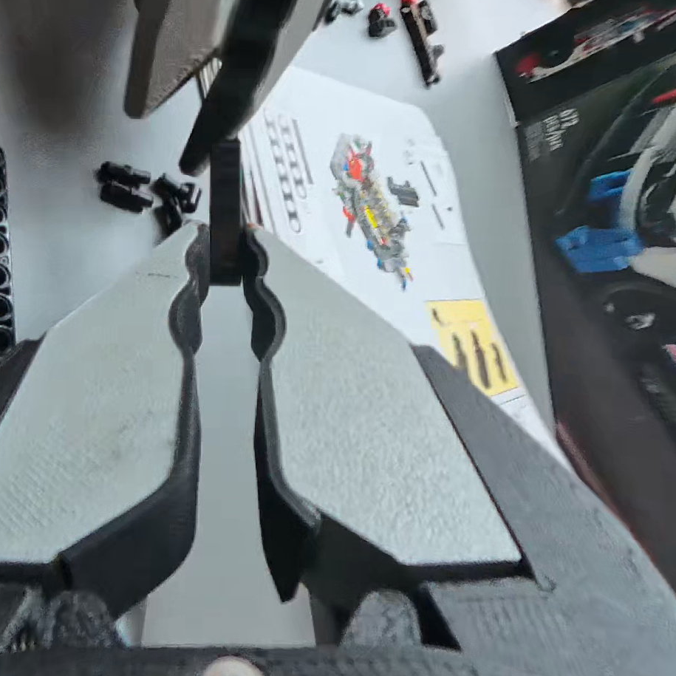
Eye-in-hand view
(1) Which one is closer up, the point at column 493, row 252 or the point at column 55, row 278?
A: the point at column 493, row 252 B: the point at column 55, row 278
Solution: B: the point at column 55, row 278
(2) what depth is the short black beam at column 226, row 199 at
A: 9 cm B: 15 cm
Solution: B: 15 cm
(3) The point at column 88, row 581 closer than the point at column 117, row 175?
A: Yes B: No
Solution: A: Yes
